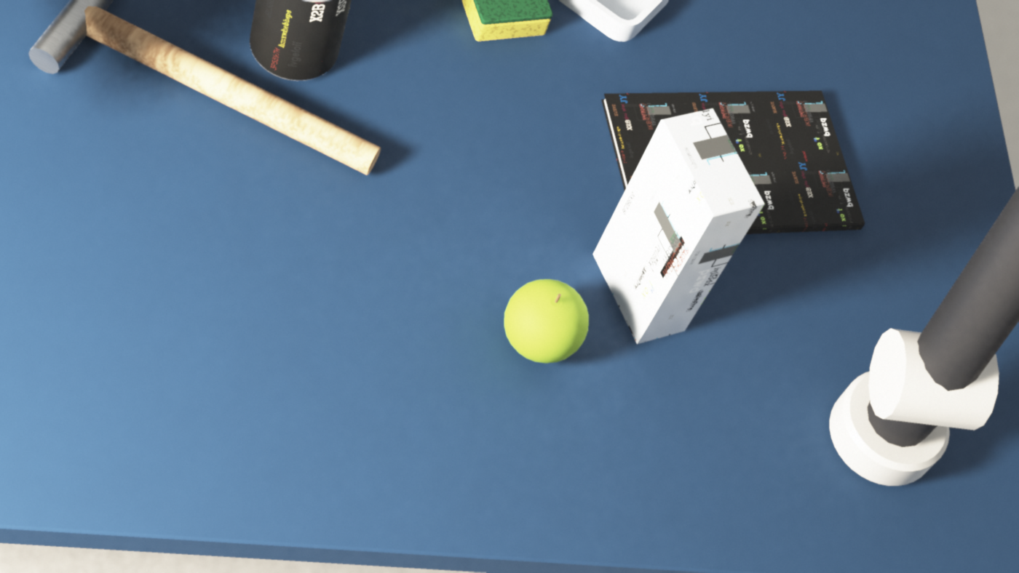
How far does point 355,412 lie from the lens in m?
1.34

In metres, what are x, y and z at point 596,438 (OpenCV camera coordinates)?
(0.066, 0.116, 1.377)

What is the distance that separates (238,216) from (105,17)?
19.8 cm

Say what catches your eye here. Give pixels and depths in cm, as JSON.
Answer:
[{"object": "box", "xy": [677, 225], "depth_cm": 132.3}]

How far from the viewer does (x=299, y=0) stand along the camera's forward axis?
4.577ft

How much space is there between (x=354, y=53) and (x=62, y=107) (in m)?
0.25

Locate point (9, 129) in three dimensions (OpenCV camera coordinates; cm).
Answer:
(-38.6, -12.2, 139.9)

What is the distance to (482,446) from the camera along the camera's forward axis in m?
1.35

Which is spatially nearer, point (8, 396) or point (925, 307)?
point (8, 396)

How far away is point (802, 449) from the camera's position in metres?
1.41

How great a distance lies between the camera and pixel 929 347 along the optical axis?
131.0 centimetres

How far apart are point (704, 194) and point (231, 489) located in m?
0.40

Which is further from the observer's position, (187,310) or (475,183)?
(475,183)

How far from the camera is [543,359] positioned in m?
1.37

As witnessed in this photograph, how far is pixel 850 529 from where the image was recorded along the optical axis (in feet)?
4.55

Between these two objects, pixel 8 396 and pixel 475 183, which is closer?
pixel 8 396

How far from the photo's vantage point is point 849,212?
1535 mm

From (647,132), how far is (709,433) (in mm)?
278
